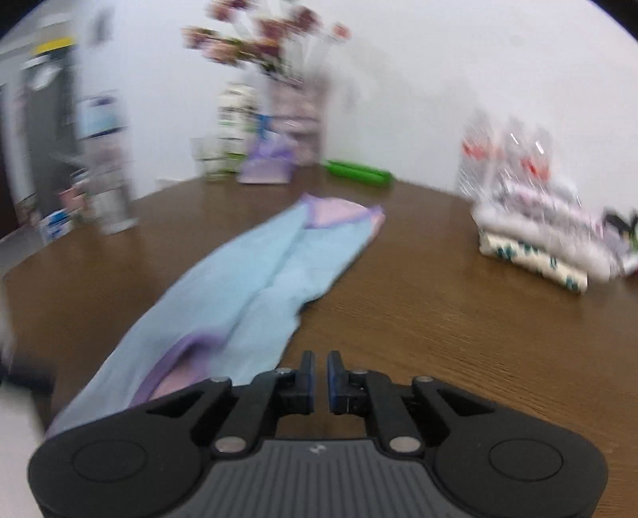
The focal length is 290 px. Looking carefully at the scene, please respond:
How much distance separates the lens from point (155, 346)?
22.0 cm

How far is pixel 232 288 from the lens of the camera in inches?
11.50

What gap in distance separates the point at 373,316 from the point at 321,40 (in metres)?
0.79

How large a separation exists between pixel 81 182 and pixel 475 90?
7.244ft

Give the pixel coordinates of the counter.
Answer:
(459, 319)

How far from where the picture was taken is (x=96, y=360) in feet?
0.67

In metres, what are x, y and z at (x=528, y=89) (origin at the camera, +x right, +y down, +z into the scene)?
(0.469, -0.443, 0.419)

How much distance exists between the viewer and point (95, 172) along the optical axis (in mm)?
349

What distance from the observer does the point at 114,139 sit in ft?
1.12

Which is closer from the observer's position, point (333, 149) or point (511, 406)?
point (511, 406)

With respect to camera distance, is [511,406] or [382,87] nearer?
[511,406]

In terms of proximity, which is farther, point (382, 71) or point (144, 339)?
point (382, 71)

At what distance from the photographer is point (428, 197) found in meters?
0.59

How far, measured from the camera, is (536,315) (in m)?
0.28

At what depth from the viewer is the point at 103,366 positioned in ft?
0.64

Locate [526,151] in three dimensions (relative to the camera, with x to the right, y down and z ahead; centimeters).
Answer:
(45.2, -29.6, 47.6)

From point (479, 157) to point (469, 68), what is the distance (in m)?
0.23

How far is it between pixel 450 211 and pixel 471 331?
1.158ft
